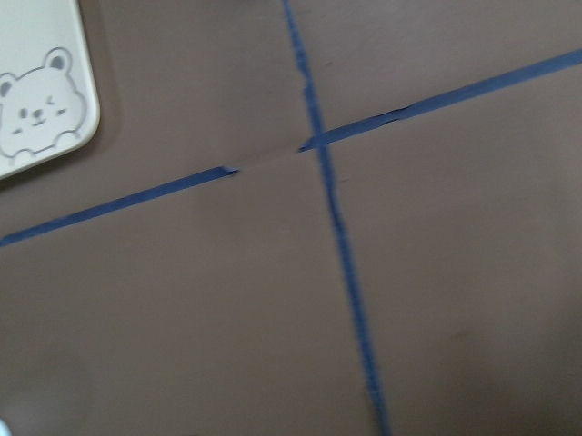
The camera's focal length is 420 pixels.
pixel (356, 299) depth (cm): 32.9
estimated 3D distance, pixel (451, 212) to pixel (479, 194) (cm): 2.4
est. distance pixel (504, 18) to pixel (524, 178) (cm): 12.2
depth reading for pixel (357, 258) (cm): 33.0
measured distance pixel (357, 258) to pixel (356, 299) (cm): 3.2
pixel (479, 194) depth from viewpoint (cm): 31.3
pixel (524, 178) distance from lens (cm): 30.6
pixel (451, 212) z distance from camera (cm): 31.7
